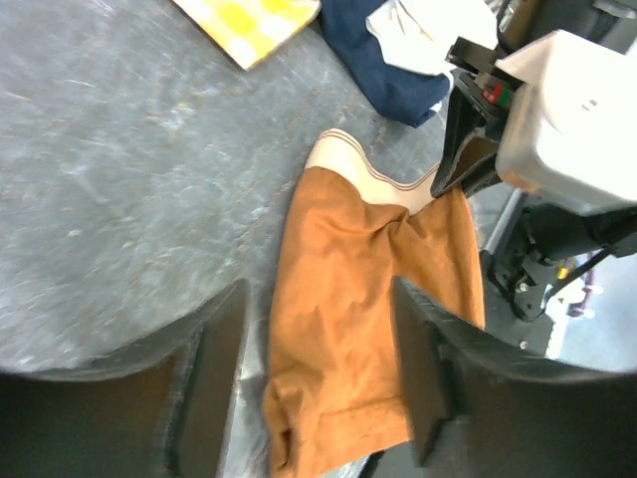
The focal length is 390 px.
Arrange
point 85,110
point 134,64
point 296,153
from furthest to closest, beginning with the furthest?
point 296,153 > point 134,64 > point 85,110

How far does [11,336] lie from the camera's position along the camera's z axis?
0.176 m

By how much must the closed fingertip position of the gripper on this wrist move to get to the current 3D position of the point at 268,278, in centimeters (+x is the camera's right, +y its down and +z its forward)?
(-3.4, 0.5, 10.2)

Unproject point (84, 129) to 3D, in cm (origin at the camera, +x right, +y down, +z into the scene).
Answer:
(-13.7, -6.3, 22.0)

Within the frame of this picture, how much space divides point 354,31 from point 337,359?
0.286 meters

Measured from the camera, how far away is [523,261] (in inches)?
15.24

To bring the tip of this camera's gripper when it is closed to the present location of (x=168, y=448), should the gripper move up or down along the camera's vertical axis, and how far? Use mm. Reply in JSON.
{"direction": "down", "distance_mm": 21}

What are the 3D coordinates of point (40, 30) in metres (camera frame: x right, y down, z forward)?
(-0.165, -0.122, 0.224)

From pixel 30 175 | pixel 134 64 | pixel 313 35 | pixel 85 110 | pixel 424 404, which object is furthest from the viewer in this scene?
pixel 313 35

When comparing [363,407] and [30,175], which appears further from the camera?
[363,407]

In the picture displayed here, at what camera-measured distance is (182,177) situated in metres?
0.242

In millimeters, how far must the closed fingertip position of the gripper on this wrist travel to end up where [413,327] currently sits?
46

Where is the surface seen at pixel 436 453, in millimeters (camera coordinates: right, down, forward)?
(27, 51, 92)

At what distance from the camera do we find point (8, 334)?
17.5 cm

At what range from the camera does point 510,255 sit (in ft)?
1.257

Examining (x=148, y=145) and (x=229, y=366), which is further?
(x=148, y=145)

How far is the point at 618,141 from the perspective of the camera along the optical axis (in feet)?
0.383

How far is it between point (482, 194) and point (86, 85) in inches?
14.08

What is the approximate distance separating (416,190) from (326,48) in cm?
15.5

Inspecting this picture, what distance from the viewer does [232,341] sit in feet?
0.401

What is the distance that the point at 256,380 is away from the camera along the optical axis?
0.744 feet

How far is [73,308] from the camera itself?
0.191m

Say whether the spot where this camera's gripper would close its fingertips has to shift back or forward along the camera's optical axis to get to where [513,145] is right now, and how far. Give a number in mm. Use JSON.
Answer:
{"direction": "back", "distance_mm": 19}

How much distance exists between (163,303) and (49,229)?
6.8 centimetres

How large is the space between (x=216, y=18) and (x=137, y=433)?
0.294 m

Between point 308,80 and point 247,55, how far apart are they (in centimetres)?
6.1

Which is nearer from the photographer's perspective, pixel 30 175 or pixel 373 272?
pixel 30 175
